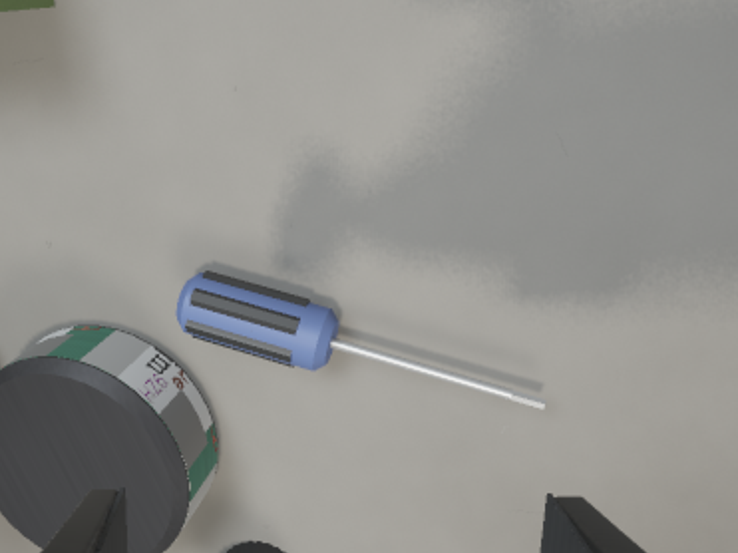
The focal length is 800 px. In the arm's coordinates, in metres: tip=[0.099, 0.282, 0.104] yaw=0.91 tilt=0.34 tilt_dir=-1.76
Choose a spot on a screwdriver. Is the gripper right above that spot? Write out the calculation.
Screwdriver: at (291, 331)
Spot straight below the gripper: (439, 264)
Gap right in the image ≈ -0.040 m
Gap up in the image ≈ -0.020 m
Image right, in the arm's axes = (cos(yaw), sin(yaw)) = (cos(0.91), sin(0.91)) = (0.614, 0.790)
Image up, in the arm's axes = (-sin(yaw), cos(yaw)) = (-0.790, 0.614)
Move = gap right · image right + gap up · image up = -0.040 · (0.614, 0.790) + (-0.020) · (-0.790, 0.614) = (-0.009, -0.044) m
Target = tip + move = (0.099, 0.282) + (-0.009, -0.044) = (0.090, 0.238) m
Distance to move = √((-0.009)² + (-0.044)²) = 0.045 m
Lined up (within 0.02 m)? 0.045 ≥ 0.02, so no
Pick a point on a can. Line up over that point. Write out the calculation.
Can: at (94, 436)
Spot straight below the gripper: (439, 264)
Gap right in the image ≈ -0.103 m
Gap up in the image ≈ -0.062 m
Image right, in the arm's axes = (cos(yaw), sin(yaw)) = (cos(0.91), sin(0.91)) = (0.614, 0.790)
Image up, in the arm's axes = (-sin(yaw), cos(yaw)) = (-0.790, 0.614)
Move = gap right · image right + gap up · image up = -0.103 · (0.614, 0.790) + (-0.062) · (-0.790, 0.614) = (-0.014, -0.119) m
Target = tip + move = (0.099, 0.282) + (-0.014, -0.119) = (0.085, 0.163) m
Distance to move = √((-0.014)² + (-0.119)²) = 0.120 m
Lined up before the move (within 0.02 m)? 0.120 ≥ 0.02, so no
